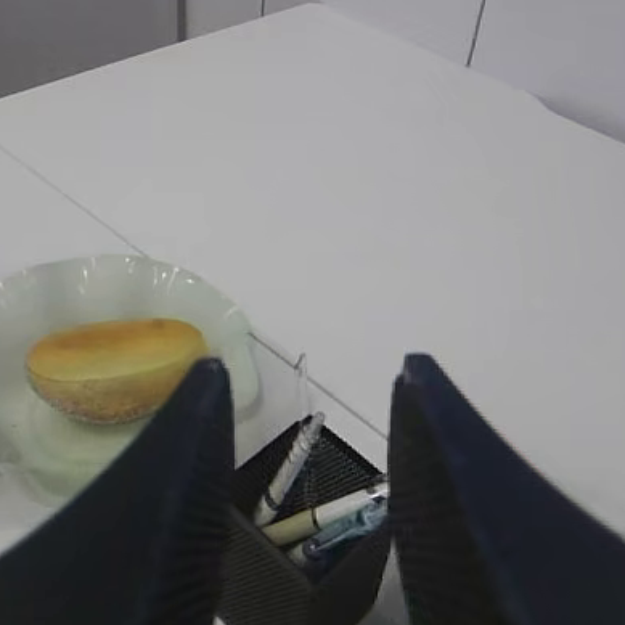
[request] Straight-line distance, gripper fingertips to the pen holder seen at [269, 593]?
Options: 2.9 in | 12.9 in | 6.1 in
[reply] 12.9 in
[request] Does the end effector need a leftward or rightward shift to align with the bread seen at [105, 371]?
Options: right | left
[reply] left
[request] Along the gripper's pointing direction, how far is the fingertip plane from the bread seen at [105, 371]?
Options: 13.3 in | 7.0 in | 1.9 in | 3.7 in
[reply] 13.3 in
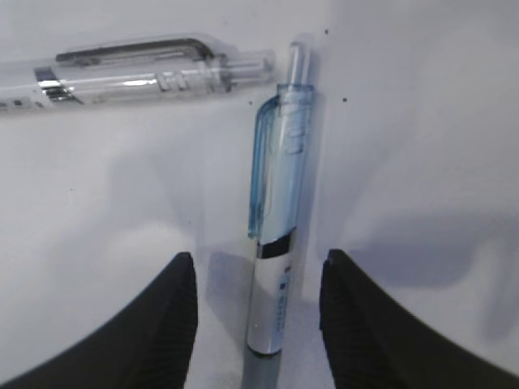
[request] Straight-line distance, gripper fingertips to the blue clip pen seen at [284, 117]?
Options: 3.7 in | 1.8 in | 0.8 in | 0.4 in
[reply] 1.8 in
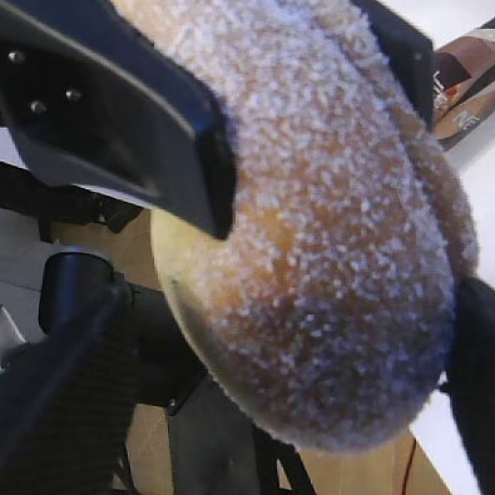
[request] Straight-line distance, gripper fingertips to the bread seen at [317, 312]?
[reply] 1.0 in
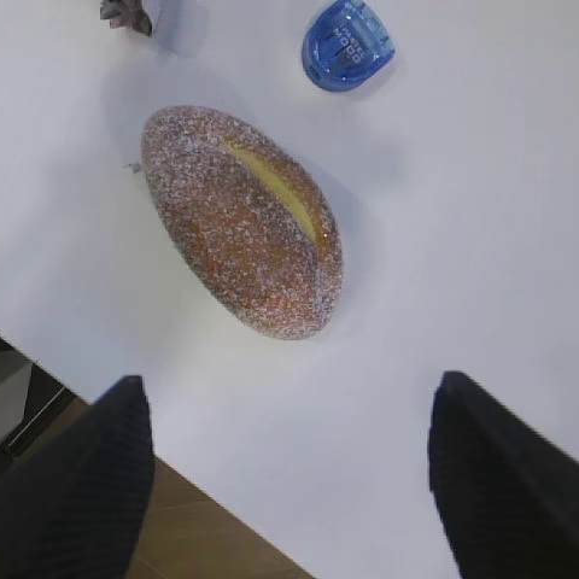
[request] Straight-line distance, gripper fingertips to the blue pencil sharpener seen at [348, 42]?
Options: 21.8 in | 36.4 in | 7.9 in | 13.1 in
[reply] 7.9 in
